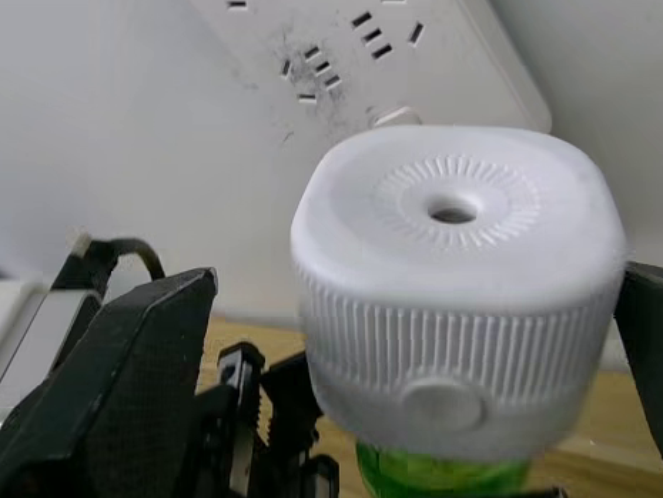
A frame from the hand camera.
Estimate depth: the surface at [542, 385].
Roughly 84 millimeters.

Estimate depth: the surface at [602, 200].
Roughly 94 millimeters.

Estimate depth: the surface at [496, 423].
Roughly 88 millimeters.

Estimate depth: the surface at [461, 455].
Roughly 95 millimeters.

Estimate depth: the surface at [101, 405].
Roughly 64 millimeters.

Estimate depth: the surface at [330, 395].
Roughly 103 millimeters.

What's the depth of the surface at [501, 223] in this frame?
Roughly 92 millimeters.

